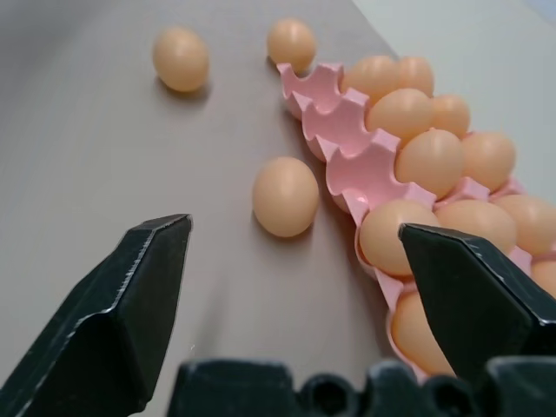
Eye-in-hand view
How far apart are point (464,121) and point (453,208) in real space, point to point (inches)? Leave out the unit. 3.6
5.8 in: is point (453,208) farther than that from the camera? Yes.
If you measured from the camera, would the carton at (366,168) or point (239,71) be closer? carton at (366,168)
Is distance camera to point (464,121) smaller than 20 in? Yes.
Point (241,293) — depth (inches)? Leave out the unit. 7.0
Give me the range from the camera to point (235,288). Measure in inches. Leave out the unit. 7.0
